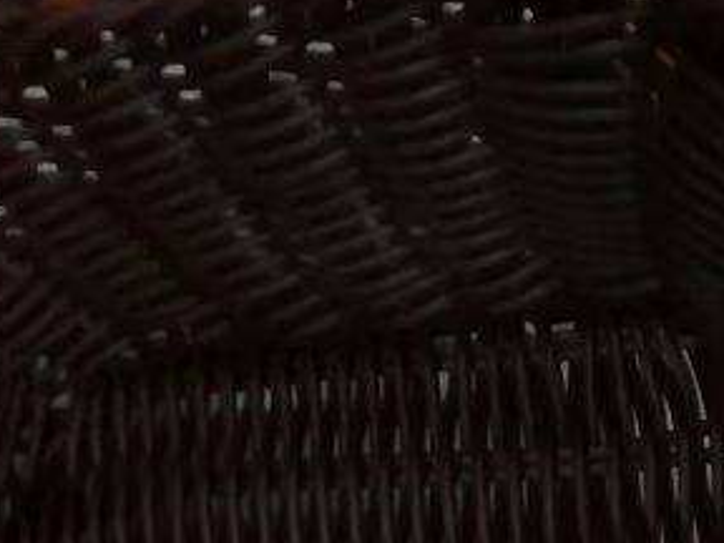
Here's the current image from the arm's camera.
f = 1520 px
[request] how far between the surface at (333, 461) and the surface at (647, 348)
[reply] I'd say 75 mm.
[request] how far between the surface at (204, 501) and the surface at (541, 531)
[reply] I'd say 76 mm.
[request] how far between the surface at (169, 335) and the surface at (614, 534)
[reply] I'd say 111 mm.
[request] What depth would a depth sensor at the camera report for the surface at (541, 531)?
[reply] 330 mm.
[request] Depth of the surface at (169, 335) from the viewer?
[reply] Its depth is about 355 mm.
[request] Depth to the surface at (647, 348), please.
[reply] 338 mm from the camera.
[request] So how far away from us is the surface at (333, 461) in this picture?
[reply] About 344 mm.
